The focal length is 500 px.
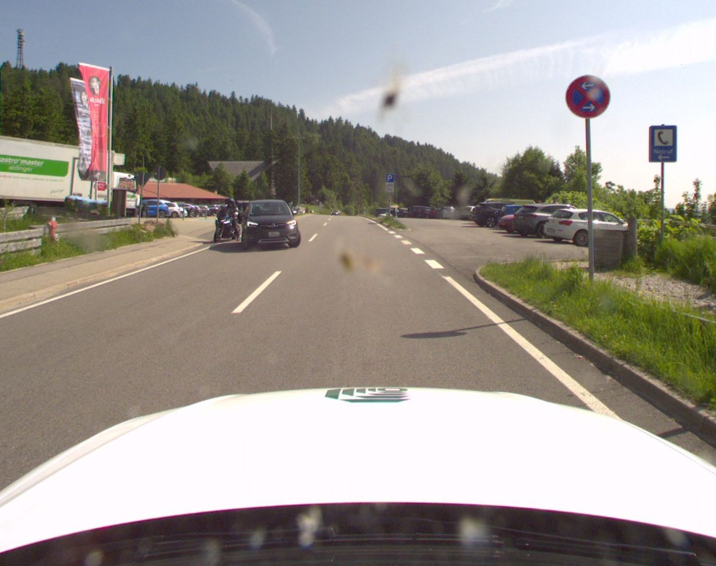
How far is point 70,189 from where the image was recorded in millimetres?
23199

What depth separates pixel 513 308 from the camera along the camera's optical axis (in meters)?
7.02

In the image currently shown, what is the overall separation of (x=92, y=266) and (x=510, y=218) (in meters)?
19.5

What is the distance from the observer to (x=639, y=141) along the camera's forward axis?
1212cm

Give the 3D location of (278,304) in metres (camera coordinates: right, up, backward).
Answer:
(-1.19, -0.28, -7.67)

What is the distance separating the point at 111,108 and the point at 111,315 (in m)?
13.1

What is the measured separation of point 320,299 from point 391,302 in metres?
1.13

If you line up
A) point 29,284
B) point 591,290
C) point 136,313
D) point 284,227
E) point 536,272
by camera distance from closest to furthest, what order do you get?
point 591,290, point 136,313, point 536,272, point 29,284, point 284,227

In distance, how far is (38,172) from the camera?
865 inches

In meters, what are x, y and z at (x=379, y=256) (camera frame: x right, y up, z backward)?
(0.58, 0.75, -13.63)

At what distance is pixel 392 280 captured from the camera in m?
9.51

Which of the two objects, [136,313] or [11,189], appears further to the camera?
[11,189]

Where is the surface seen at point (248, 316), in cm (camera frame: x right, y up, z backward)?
(-147, -42, -692)

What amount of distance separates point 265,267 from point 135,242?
8.02 meters

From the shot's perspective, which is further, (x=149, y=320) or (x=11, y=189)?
(x=11, y=189)

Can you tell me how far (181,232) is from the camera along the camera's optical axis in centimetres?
2378

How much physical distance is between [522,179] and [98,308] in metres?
55.1

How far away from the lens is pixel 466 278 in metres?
9.63

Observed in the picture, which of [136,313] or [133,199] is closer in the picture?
[136,313]

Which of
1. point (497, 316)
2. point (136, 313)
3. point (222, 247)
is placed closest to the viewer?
point (497, 316)

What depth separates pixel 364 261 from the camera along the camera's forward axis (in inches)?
493

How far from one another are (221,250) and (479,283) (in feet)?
31.9

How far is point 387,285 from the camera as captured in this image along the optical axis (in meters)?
9.10
